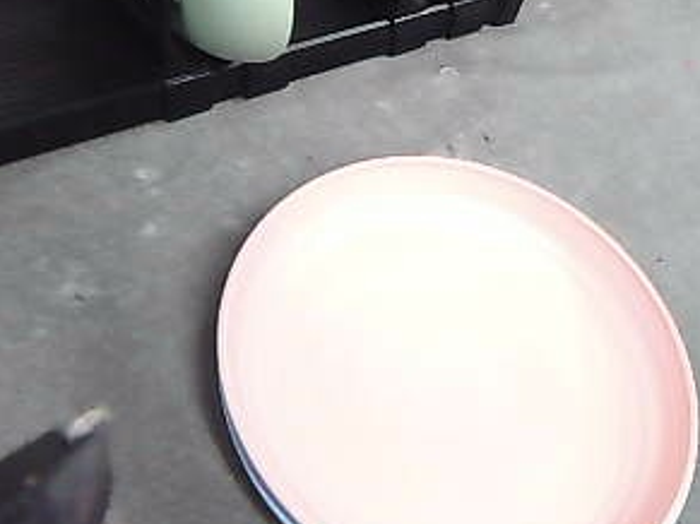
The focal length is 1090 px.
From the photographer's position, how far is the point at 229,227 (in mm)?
499

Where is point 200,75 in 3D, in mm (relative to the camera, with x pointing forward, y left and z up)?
(517, 69, 87)

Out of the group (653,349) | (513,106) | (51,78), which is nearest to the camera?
(653,349)

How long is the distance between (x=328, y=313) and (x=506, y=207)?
101 mm

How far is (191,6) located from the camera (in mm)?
462

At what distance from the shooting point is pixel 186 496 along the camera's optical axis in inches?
16.71

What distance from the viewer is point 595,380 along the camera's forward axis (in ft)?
1.56

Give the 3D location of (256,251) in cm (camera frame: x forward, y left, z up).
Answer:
(44.9, 3.7, 0.5)

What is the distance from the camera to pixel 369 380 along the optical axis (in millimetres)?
457

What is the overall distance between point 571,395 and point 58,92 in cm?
26.8

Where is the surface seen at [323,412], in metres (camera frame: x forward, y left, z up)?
(0.444, 0.010, -0.059)

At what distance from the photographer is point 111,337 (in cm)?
45.5

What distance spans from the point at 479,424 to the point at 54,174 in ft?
0.70

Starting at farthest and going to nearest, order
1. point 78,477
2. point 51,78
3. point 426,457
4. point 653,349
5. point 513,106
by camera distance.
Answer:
1. point 513,106
2. point 51,78
3. point 653,349
4. point 426,457
5. point 78,477

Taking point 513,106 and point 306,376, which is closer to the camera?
point 306,376

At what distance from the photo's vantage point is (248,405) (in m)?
0.43

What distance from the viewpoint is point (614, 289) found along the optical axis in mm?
493

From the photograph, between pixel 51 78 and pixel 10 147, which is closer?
pixel 10 147

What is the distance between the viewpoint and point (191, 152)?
1.698 feet

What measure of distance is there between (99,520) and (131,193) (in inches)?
14.89

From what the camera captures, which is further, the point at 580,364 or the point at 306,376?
the point at 580,364

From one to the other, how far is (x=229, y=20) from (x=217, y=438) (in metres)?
0.17

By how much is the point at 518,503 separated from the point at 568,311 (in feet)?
0.32
